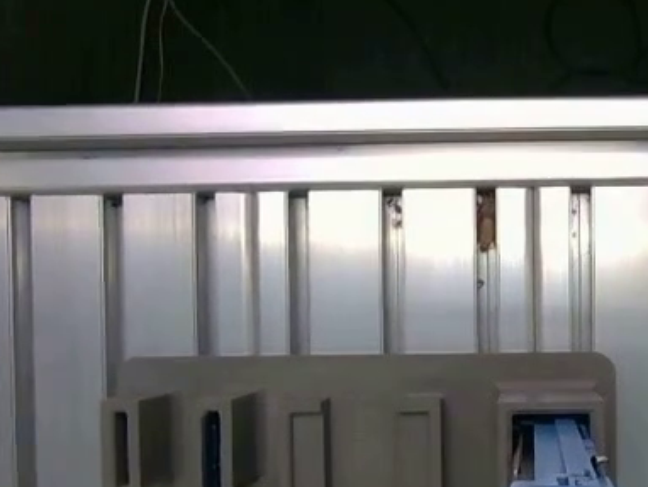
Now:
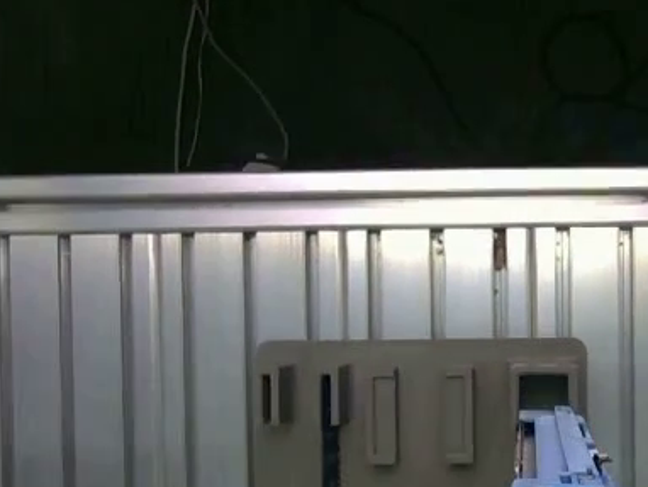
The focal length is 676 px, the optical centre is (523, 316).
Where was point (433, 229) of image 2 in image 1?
[387, 190]
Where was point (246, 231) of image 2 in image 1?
[108, 194]
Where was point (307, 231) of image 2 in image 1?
[199, 193]
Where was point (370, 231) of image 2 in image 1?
[293, 193]
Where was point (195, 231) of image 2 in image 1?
[32, 194]
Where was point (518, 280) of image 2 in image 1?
[513, 267]
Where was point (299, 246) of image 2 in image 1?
[186, 216]
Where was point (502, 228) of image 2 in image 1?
[491, 187]
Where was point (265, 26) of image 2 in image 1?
out of view
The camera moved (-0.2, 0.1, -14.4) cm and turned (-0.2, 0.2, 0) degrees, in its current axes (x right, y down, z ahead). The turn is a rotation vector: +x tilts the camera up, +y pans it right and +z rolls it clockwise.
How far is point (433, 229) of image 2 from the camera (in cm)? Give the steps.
Match in image 1: (387, 190)
Lens distortion: small
Corrected for the turn = (387, 190) rotated by (0.2, -0.2, 0) degrees = (384, 187)
Disparity in x = 384 - 433 = -49 px
Pixels from centre = 384 - 523 = -139 px
Depth = (focal length * move right - pixels from centre * move ahead) / disparity = (676 * (-0.2) - (-139) * (-14.4)) / (-49) = (-135.2 - 2001.6) / (-49) = -2136.8 / (-49) = 43.6 cm
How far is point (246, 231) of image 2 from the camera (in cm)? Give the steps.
Match in image 1: (108, 194)
Lens distortion: small
Corrected for the turn = (108, 194) rotated by (0.2, -0.2, 0) degrees = (104, 191)
Disparity in x = 104 - 246 = -142 px
Pixels from centre = 104 - 523 = -419 px
Depth = (focal length * move right - pixels from centre * move ahead) / disparity = (676 * (-0.2) - (-419) * (-14.4)) / (-142) = (-135.2 - 6033.6) / (-142) = -6168.8 / (-142) = 43.4 cm
